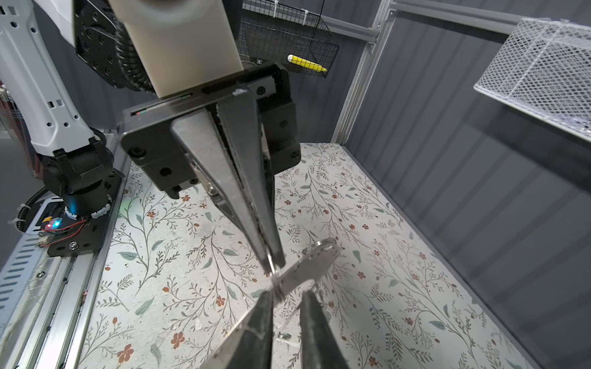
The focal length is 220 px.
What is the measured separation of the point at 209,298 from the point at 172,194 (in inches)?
11.26

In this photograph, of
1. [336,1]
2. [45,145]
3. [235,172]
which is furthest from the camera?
[336,1]

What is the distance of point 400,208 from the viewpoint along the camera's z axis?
73.3 centimetres

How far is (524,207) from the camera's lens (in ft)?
1.515

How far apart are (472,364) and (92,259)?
0.680 meters

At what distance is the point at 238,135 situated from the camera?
0.363 feet

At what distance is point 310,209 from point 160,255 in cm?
35.1

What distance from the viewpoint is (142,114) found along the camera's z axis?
12.1 cm

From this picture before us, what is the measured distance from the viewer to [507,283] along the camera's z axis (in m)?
0.497

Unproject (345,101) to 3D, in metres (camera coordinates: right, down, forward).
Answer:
(0.196, -0.309, 0.877)

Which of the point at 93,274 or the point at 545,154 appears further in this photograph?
the point at 545,154

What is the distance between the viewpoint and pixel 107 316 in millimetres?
328

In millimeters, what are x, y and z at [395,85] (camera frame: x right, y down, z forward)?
(320, -299, 719)

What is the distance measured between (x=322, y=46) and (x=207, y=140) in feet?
2.269

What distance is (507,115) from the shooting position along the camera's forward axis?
1.554 ft

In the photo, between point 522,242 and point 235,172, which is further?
point 522,242

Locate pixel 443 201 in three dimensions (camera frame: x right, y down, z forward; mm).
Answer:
(390, 42, 606)

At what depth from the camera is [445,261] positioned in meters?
0.585

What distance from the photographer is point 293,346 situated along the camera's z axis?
0.361 m

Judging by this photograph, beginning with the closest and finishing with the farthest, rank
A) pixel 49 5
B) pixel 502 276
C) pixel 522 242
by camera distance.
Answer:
pixel 49 5 → pixel 522 242 → pixel 502 276

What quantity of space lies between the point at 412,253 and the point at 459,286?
0.360ft

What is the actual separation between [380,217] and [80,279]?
652 millimetres
